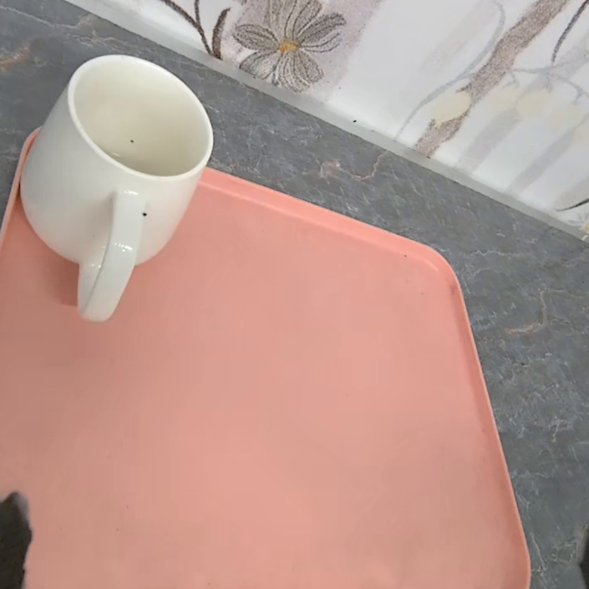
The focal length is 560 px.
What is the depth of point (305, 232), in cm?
45.3
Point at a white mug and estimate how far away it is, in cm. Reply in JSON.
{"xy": [115, 170], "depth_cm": 27.5}
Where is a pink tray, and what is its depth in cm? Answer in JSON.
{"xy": [245, 437], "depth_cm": 33.6}
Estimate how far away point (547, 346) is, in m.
0.581
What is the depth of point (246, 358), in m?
0.364
